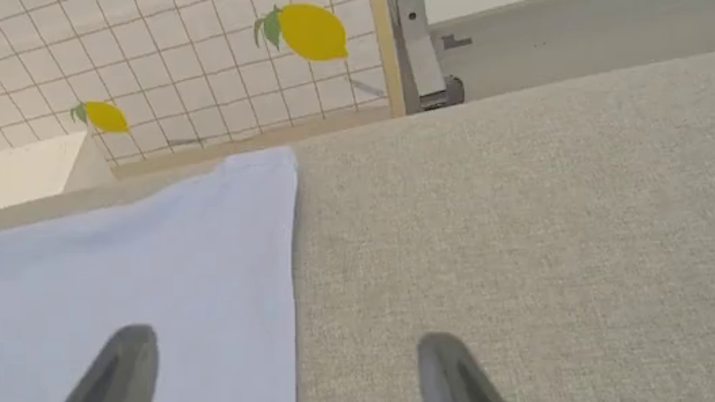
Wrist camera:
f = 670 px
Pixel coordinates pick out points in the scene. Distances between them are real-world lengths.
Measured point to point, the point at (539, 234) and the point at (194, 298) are 18 cm apart.
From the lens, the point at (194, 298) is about 36 cm away.
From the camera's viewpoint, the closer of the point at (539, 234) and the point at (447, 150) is the point at (539, 234).
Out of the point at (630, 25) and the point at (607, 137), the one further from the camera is the point at (630, 25).
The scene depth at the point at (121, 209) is 42 cm.
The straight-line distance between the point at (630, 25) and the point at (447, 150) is 86 cm.
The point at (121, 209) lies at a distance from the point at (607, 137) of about 29 cm.
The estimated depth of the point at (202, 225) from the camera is 40 cm.
